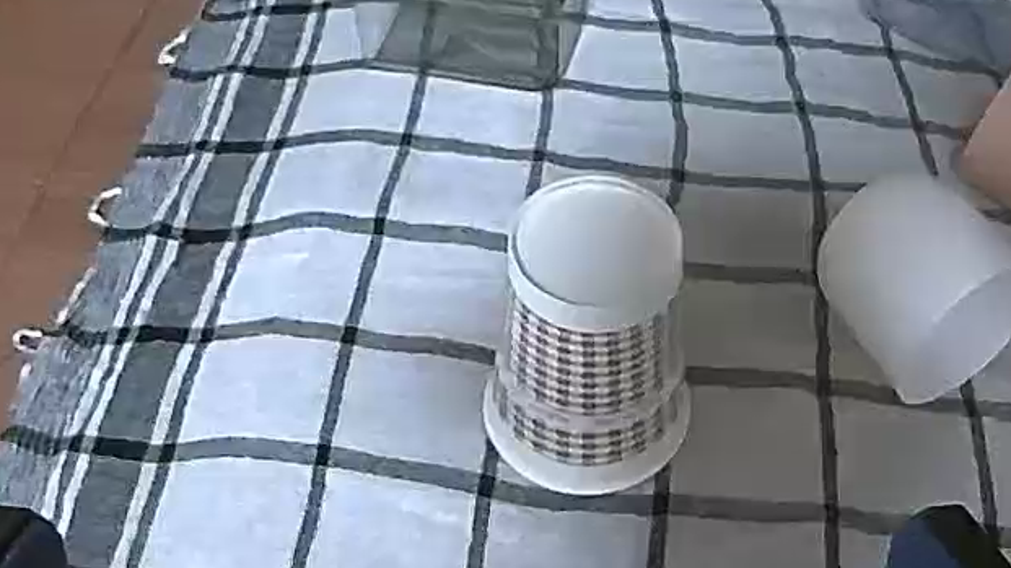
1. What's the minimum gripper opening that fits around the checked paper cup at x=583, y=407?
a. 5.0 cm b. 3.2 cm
a
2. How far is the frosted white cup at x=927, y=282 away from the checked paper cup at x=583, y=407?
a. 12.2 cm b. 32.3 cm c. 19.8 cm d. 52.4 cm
a
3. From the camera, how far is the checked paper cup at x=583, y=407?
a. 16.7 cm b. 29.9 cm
b
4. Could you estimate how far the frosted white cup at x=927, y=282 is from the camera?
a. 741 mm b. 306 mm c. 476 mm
b
